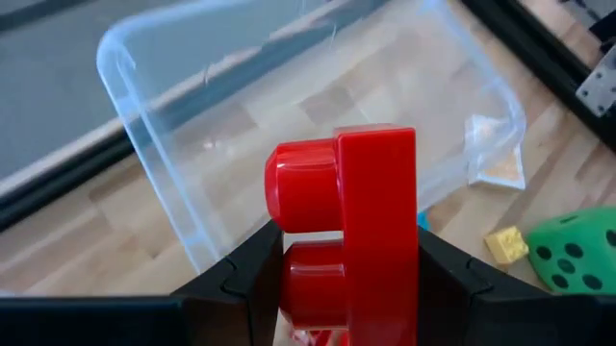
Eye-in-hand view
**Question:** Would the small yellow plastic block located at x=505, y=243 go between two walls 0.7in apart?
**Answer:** no

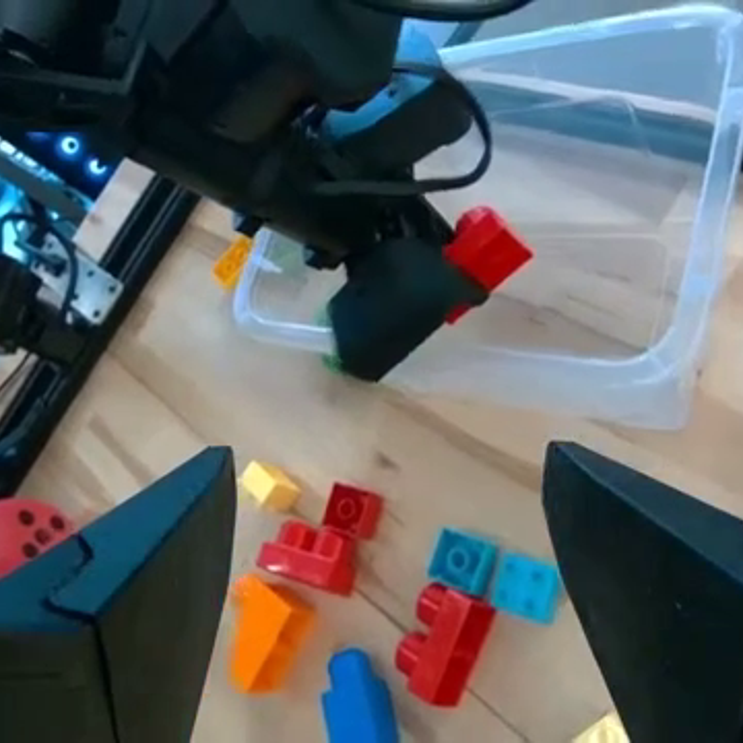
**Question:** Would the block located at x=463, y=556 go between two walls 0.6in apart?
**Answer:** no

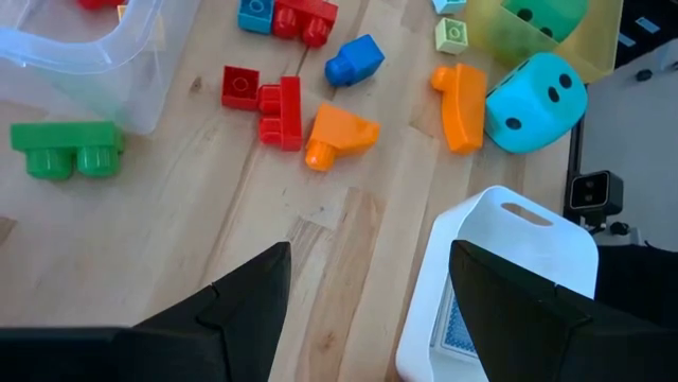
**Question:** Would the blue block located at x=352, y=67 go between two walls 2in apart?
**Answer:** yes

